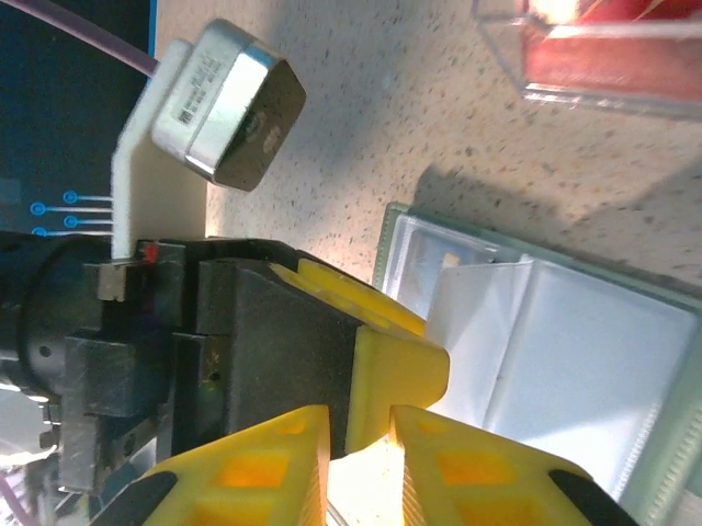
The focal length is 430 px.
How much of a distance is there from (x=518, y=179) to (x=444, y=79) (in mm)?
66

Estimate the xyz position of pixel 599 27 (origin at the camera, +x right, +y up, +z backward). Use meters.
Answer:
(0.077, 0.075, -0.132)

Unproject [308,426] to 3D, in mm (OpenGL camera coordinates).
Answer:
(-8, -29, -79)

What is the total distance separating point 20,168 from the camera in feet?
1.891

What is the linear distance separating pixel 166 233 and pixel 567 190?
0.492ft

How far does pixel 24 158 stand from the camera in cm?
57.7

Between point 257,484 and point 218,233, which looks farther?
point 218,233

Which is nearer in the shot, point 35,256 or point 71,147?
point 35,256

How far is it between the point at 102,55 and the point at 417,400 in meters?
0.682

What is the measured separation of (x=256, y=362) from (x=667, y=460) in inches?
5.49

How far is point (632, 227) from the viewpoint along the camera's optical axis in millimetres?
152

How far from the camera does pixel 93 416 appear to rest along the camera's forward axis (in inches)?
4.09

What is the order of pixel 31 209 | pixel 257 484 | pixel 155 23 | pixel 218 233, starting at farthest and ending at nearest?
pixel 31 209 > pixel 155 23 > pixel 218 233 > pixel 257 484

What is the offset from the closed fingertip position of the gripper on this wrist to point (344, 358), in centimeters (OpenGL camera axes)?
(-0.3, 1.1, -1.7)

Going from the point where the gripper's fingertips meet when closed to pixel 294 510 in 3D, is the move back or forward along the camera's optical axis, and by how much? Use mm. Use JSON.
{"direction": "back", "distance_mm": 38}

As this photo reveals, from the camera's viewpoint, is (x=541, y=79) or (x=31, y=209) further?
(x=31, y=209)

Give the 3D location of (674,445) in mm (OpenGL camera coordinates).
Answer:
(106, -59, -140)

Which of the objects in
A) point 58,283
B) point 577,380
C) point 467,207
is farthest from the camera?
point 467,207

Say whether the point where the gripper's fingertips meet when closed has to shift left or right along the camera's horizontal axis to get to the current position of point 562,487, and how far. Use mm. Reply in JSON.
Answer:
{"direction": "right", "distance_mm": 27}

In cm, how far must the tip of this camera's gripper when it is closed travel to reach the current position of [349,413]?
1.7

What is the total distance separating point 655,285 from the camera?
0.148 m

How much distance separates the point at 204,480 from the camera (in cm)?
6.2

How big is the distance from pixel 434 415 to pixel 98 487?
0.281ft

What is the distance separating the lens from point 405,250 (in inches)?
8.78

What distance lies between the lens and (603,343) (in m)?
0.154

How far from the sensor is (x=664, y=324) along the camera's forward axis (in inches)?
5.51

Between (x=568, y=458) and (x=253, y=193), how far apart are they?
0.296 metres
